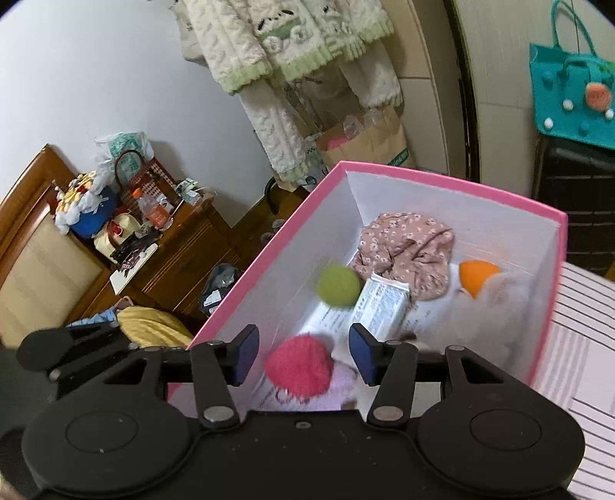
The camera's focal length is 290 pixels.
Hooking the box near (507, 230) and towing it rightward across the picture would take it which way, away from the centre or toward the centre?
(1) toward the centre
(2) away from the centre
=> 2
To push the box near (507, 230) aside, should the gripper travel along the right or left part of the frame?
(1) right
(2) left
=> 1
